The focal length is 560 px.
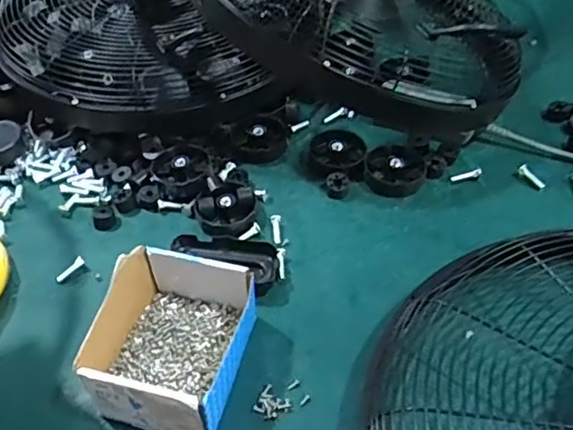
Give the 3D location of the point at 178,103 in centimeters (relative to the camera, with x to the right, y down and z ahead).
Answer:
(-13.6, -13.9, 70.5)

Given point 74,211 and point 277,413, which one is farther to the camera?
point 74,211

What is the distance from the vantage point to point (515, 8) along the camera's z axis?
95.0 cm

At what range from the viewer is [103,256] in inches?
22.75

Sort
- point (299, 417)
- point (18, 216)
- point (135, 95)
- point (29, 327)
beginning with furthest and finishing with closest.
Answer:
point (135, 95), point (18, 216), point (29, 327), point (299, 417)

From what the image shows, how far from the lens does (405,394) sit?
488 millimetres

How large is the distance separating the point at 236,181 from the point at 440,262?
0.777 feet

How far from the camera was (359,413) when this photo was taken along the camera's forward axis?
465 mm

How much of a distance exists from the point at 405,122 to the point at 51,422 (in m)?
0.502

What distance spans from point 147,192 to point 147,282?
140 millimetres

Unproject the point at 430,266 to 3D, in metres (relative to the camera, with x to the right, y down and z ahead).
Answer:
(0.142, 0.052, 0.574)

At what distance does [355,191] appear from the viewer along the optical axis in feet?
2.115

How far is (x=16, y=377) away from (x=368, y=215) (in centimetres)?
38.9

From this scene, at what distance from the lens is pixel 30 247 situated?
23.04 inches

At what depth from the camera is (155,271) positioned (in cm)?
53.2

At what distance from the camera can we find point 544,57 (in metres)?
0.883

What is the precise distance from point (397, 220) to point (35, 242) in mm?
392

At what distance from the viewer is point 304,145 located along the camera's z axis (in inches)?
27.40

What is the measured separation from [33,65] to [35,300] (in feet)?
1.090

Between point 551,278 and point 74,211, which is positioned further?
point 74,211

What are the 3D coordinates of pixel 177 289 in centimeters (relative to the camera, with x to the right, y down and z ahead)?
(-10.5, 7.2, 53.3)

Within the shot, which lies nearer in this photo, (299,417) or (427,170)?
(299,417)

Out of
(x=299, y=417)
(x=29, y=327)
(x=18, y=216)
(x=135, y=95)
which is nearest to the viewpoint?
(x=299, y=417)
